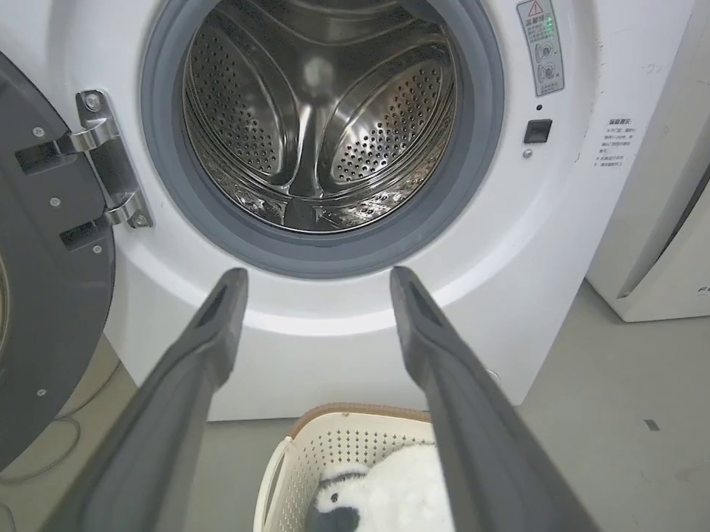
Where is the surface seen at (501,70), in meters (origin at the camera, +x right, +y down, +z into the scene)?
(0.128, -0.171, 0.319)

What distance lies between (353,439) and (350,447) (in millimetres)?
19

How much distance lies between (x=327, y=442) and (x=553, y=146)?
46.0cm

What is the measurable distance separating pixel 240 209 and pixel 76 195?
0.189 metres

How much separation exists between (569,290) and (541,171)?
6.57 inches

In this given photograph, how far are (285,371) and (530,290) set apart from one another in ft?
1.129

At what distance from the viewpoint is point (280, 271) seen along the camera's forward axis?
1.434 feet

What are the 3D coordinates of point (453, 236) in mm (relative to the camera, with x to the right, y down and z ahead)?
(112, -34, 425)

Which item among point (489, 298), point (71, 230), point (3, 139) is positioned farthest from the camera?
point (489, 298)

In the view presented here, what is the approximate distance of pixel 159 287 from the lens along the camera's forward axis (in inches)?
16.13

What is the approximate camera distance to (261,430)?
614mm

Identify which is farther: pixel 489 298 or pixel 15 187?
pixel 489 298

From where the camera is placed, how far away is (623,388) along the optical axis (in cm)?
68.4

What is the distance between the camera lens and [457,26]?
0.293 meters

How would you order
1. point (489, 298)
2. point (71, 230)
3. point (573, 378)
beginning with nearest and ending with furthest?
point (71, 230), point (489, 298), point (573, 378)

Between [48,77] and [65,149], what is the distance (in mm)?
61

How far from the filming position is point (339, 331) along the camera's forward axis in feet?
1.582

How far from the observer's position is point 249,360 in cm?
50.1

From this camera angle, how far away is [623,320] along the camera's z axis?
2.647ft

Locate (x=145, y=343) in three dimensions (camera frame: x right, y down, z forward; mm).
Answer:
(-284, 106, 467)

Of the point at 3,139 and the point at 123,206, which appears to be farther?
the point at 123,206

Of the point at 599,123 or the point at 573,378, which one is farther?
the point at 573,378

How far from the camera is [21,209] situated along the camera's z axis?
0.262 meters
